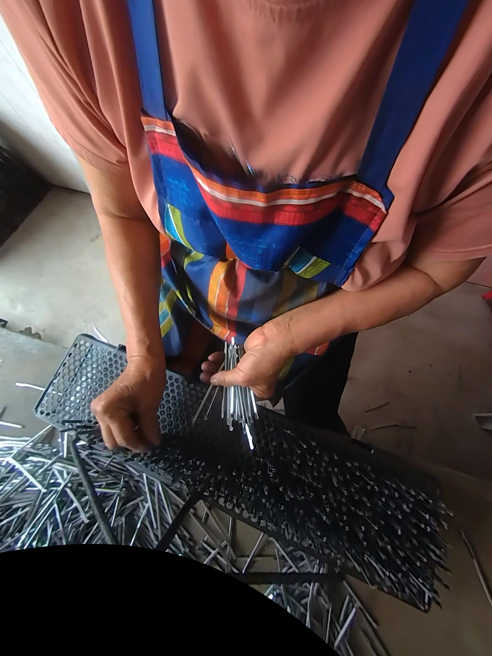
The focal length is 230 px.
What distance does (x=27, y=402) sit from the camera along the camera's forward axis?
0.454 m

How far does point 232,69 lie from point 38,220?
1.660m

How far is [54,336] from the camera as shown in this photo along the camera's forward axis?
1.048 meters

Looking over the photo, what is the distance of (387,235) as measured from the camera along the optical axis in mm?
176

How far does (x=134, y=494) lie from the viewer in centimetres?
39.0

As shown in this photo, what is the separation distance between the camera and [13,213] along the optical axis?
1.176m

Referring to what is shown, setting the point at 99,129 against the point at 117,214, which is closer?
the point at 99,129

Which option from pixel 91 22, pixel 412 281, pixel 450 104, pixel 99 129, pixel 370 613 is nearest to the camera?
pixel 450 104

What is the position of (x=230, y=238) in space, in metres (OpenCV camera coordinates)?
(-0.013, -0.073, 0.183)

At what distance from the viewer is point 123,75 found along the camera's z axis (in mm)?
146

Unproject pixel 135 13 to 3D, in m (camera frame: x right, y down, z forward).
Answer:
(-0.062, -0.175, 0.125)

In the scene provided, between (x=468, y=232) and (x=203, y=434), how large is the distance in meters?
0.383

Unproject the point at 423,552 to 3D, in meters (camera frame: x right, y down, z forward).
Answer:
(0.205, 0.259, 0.260)

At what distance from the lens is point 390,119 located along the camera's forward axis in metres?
0.124

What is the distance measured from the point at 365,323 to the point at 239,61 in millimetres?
257

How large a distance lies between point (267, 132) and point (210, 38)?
0.157ft

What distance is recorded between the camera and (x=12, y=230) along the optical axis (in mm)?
1209

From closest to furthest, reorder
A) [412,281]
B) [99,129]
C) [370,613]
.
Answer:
[99,129] → [412,281] → [370,613]

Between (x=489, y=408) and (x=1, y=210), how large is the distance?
2.350 metres

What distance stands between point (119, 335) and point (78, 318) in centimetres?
21.6

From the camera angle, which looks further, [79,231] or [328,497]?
[79,231]

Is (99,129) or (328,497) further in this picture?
(328,497)

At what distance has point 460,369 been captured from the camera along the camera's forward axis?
0.894m
